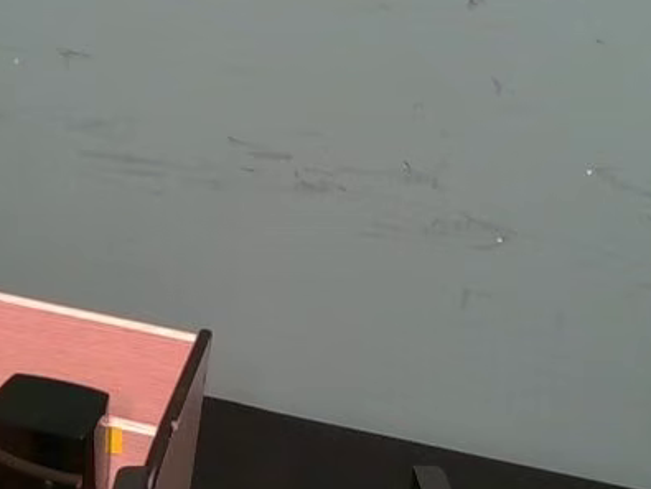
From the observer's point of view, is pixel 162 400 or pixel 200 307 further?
pixel 200 307

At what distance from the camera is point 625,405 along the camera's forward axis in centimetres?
46.3

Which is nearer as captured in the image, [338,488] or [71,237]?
[338,488]

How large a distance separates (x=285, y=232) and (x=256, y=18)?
132mm

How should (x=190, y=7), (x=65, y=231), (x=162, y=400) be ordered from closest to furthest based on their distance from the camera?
1. (x=162, y=400)
2. (x=190, y=7)
3. (x=65, y=231)

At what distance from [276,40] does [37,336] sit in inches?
8.35

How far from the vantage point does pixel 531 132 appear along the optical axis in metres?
0.394

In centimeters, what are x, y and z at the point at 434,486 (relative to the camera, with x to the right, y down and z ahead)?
(2.5, 5.7, 15.3)

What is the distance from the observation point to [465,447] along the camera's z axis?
482 millimetres

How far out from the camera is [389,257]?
42.8 cm

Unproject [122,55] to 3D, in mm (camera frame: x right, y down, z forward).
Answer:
(-122, -114, 384)

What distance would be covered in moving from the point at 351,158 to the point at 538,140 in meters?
0.107

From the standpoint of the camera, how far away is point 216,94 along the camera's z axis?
1.284 ft

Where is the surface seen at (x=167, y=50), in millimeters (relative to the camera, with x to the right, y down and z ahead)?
(-94, -115, 382)

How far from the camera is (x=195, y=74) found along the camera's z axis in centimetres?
38.7

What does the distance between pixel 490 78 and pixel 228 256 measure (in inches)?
7.60

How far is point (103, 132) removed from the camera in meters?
0.402

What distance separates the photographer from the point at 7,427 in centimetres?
19.7

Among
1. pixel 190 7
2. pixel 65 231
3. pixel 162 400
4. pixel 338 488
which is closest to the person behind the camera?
pixel 162 400

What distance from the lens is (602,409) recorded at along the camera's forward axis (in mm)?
465

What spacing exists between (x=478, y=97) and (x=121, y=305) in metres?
0.272

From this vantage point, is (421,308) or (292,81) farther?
(421,308)

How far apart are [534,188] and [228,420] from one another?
24.8 centimetres
